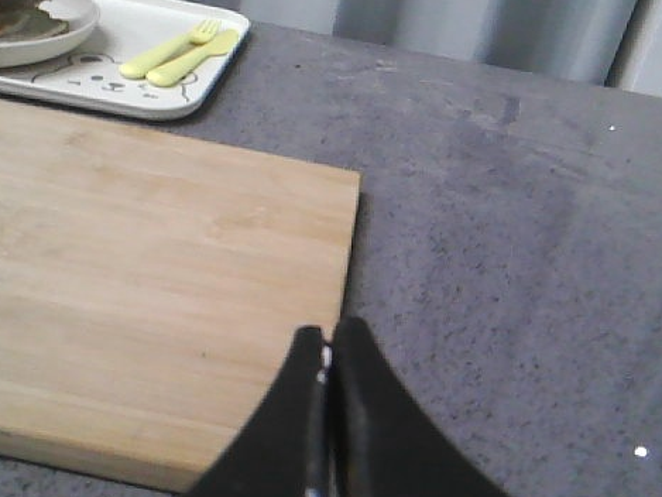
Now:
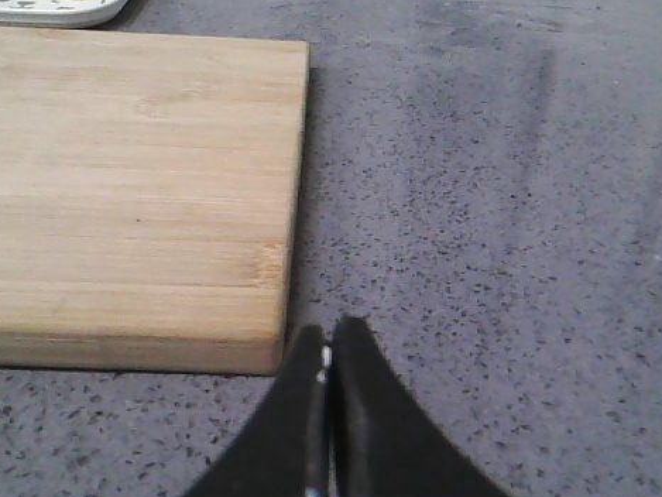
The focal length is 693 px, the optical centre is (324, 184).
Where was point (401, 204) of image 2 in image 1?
[423, 358]
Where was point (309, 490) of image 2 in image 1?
on the gripper
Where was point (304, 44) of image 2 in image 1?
[356, 175]
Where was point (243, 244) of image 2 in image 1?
hidden
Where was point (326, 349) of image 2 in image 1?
on the gripper
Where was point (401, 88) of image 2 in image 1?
[437, 228]
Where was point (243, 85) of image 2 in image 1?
[300, 216]
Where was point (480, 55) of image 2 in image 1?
[512, 201]
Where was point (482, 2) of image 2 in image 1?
[521, 137]
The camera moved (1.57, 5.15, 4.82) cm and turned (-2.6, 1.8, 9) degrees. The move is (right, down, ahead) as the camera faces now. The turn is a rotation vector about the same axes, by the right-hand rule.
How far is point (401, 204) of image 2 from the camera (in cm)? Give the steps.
Same point in image 1: (423, 358)
Lens distortion: small
Without the rotation = (423, 358) rotated by (2.6, -1.8, -9) degrees = (423, 309)
Disparity in y = 309 - 204 = 105 px
Pixels from centre = 309 - 184 = 125 px
Depth = (focal length * move down - pixels from centre * move ahead) / disparity = (693 * 5.15 - 125 * 4.82) / 105 = (3568.95 - 602.5) / 105 = 2966.45 / 105 = 28.3 cm
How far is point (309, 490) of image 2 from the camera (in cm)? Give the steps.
Same point in image 1: it moves with the camera, so can't triangulate
Estimated depth: about 6.8 cm
